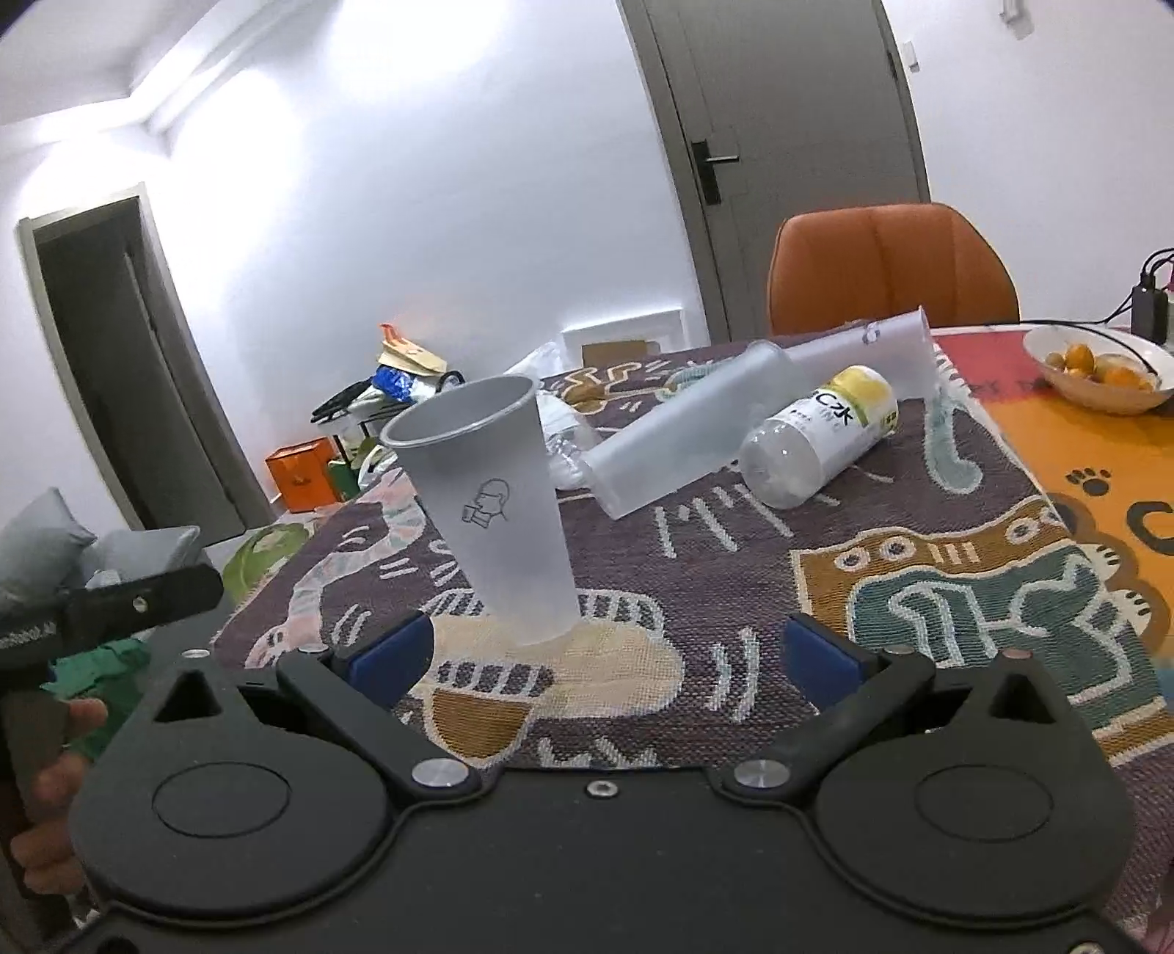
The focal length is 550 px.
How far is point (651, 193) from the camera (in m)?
1.66
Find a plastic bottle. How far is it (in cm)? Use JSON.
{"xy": [817, 435], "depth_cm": 34.3}
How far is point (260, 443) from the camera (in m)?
2.55
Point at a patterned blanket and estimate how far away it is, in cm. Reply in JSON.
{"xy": [935, 548], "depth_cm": 28.5}
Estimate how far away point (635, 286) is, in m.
1.85
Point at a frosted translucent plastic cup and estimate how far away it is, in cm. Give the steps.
Pixel: (687, 439)
Edge pixels: (679, 393), (725, 464)
Size in pixels = √((725 - 679)² + (464 - 393)²) = 85 px
Physical size ≈ 6.6 cm
Depth = focal length × physical size / size in pixels = 550 × 6.6 / 85 = 42.7 cm
